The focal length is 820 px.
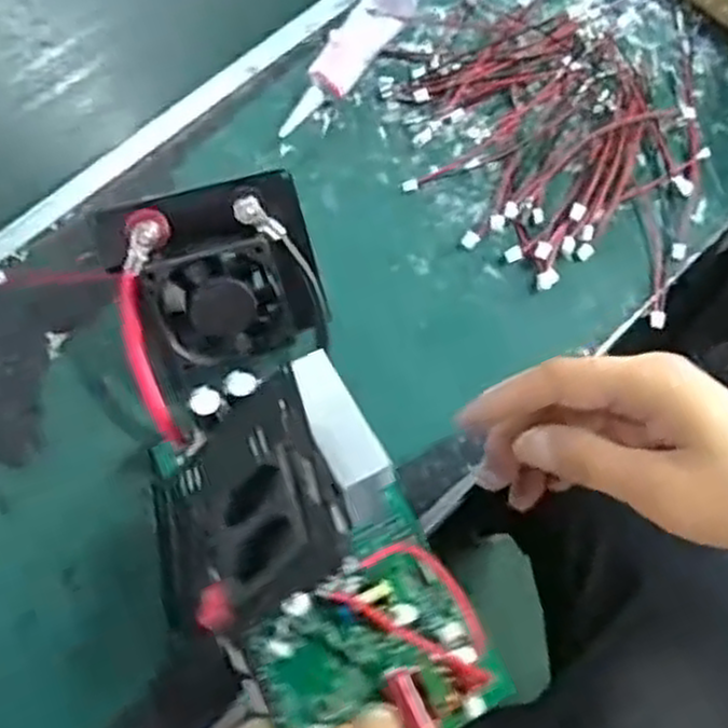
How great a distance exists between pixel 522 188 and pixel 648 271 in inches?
3.42

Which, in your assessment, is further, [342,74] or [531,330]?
[342,74]

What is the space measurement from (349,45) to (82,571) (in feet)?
1.087

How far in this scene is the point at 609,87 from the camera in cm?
47.9

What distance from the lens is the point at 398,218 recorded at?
469 mm

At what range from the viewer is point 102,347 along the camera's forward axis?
459mm

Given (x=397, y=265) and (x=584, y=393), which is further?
(x=397, y=265)

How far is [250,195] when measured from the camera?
0.394 meters

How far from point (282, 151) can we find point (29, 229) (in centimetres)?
15.0

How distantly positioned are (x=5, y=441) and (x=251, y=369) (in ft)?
0.444

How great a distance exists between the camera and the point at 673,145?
1.551 ft

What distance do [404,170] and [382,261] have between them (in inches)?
2.40

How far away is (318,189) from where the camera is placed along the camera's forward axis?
47.9cm

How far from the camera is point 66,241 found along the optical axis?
1.575ft

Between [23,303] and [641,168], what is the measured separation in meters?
0.361

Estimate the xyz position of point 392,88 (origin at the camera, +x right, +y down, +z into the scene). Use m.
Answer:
(0.019, -0.169, 0.491)

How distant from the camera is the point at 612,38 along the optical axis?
0.495m

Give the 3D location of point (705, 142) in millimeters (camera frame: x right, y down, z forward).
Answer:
(208, -135, 468)

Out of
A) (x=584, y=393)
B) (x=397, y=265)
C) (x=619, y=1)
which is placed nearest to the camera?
(x=584, y=393)

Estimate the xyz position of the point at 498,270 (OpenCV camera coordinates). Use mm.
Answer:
(78, -54, 455)

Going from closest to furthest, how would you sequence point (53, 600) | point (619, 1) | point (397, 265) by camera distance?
1. point (53, 600)
2. point (397, 265)
3. point (619, 1)

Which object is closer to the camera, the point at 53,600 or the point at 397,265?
the point at 53,600

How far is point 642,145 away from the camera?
1.561 ft
